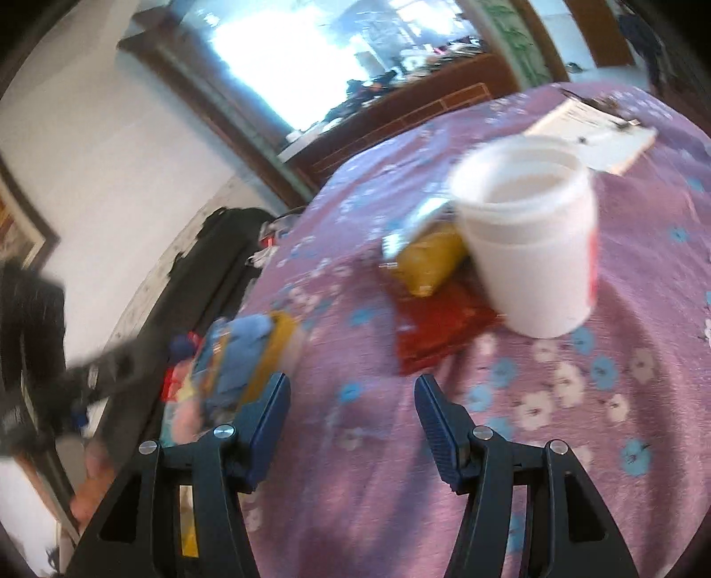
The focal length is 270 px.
the point at (152, 168) depth from viewpoint: 114 cm
nearer the camera, the point at (496, 363) or the point at (409, 388): The point at (496, 363)
range to the point at (197, 242): 131 cm
nearer item, the point at (361, 76) vs the point at (364, 333): The point at (364, 333)
range to the point at (303, 295): 37 cm
d(the point at (364, 333), the point at (361, 76)): 138 cm
